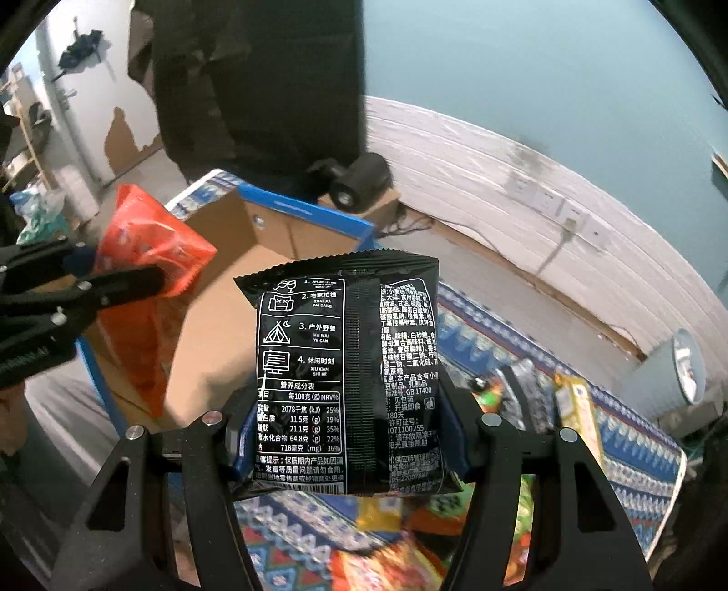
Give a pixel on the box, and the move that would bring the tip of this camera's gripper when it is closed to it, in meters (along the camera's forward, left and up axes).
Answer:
[218, 336], offset (0.202, 0.175, -0.018)

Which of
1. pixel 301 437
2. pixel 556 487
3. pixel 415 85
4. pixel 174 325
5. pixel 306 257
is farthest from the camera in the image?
pixel 415 85

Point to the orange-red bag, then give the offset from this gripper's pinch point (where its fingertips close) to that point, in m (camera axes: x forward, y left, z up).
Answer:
(145, 254), offset (-0.013, 0.109, 0.057)

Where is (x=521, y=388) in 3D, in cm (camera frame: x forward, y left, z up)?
(24.5, -17.7, -9.9)

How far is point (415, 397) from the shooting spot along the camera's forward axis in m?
0.088

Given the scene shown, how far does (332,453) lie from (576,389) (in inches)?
11.61

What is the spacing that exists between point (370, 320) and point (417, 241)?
2.879 feet

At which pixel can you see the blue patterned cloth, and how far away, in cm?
[477, 327], 31.0 cm

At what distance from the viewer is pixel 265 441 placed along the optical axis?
76 millimetres

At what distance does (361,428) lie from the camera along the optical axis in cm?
8.2

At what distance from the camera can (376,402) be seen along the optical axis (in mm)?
86

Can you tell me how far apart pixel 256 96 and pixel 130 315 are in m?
0.616

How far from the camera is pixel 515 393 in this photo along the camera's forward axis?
0.796 ft

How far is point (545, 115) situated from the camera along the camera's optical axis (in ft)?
1.473

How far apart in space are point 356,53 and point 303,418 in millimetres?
910

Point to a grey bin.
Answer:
(668, 377)

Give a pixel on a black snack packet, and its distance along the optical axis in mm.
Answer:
(345, 363), 90 mm

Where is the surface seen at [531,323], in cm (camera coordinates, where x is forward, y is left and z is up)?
(72.9, -54.6, -9.0)

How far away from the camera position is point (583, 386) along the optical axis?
22.2 cm

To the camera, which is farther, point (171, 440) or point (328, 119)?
point (328, 119)

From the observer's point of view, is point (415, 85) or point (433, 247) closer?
point (415, 85)

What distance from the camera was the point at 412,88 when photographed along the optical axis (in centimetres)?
63.5
